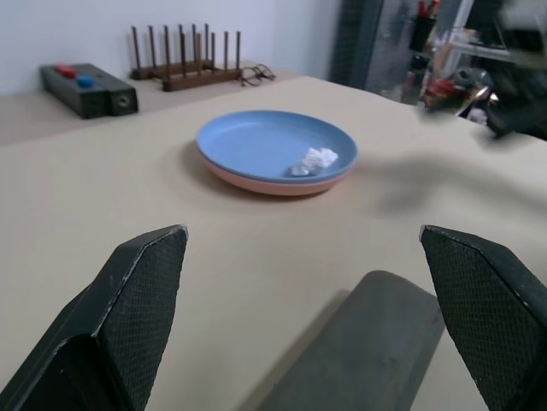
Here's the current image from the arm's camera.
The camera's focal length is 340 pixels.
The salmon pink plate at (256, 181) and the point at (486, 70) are 9.4 in apart.
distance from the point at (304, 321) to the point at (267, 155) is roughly 9.5 in
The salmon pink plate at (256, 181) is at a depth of 13.1 in.
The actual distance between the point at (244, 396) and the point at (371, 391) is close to 2.7 in.
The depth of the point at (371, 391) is 6.4 in.
